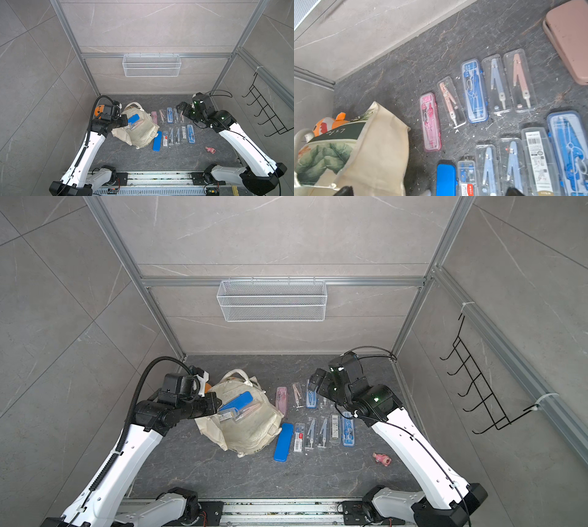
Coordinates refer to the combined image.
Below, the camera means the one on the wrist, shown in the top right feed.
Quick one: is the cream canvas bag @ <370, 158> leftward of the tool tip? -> yes
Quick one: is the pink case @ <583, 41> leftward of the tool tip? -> no
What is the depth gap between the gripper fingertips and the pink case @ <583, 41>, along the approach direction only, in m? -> 0.276 m
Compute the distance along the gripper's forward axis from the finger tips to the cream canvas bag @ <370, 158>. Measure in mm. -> 173 mm
